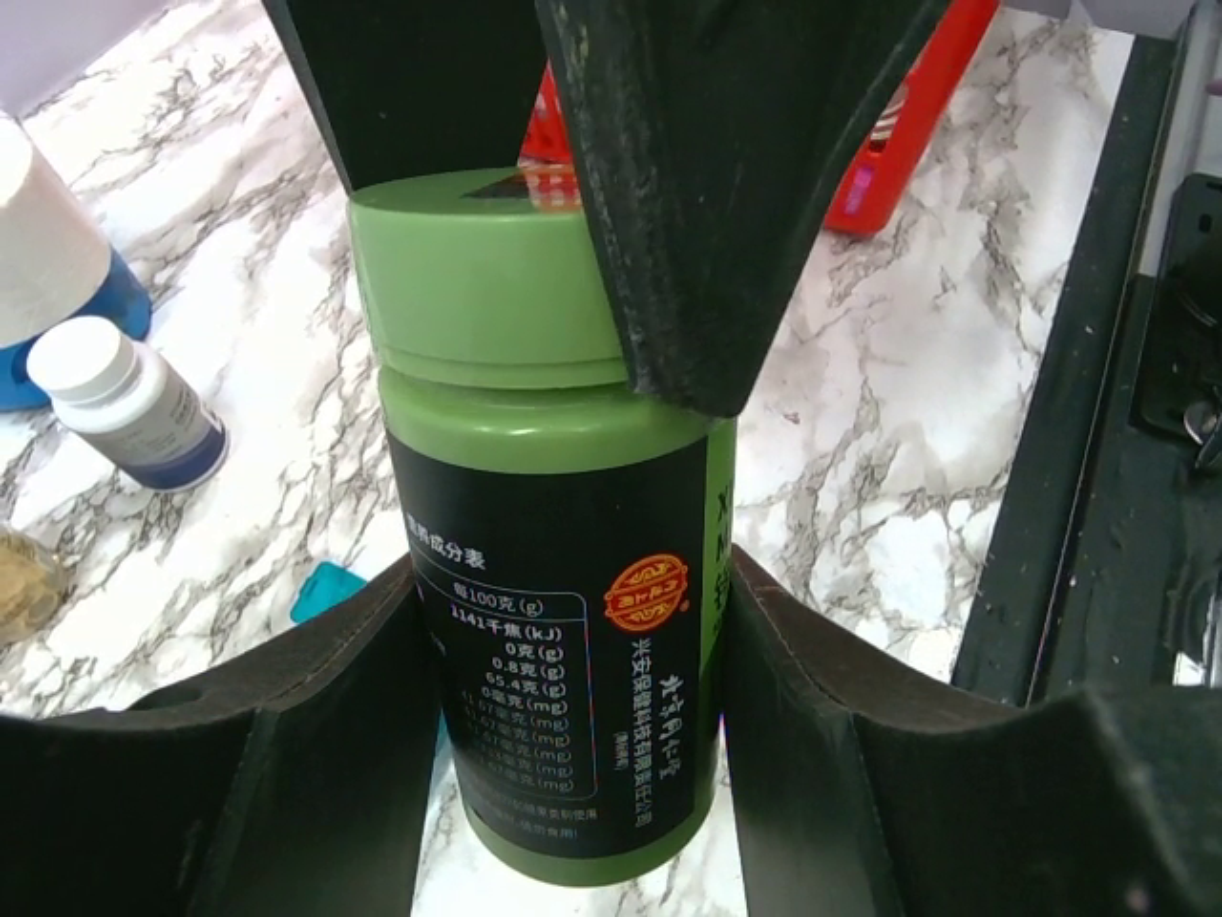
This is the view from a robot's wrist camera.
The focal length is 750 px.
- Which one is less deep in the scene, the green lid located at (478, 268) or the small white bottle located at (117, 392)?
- The green lid.
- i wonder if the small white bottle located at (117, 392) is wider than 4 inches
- No.
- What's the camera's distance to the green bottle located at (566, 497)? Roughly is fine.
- 3 inches.
